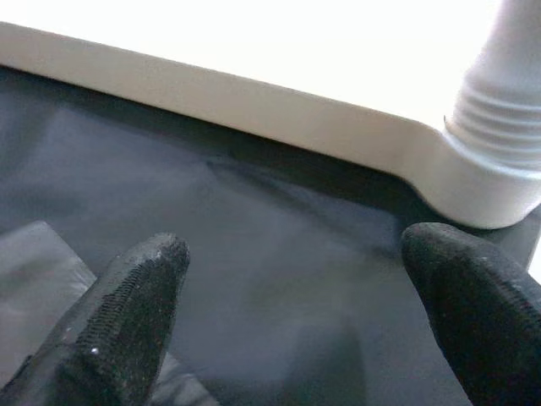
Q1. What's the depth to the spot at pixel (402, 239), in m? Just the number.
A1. 0.100

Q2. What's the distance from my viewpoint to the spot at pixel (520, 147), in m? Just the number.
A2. 0.112

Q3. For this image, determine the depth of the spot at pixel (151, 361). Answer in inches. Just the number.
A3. 2.9

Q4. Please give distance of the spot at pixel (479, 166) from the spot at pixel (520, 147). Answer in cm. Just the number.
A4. 1.3

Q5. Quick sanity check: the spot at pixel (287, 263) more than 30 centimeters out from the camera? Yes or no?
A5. No.

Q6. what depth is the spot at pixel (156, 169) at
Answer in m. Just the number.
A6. 0.181

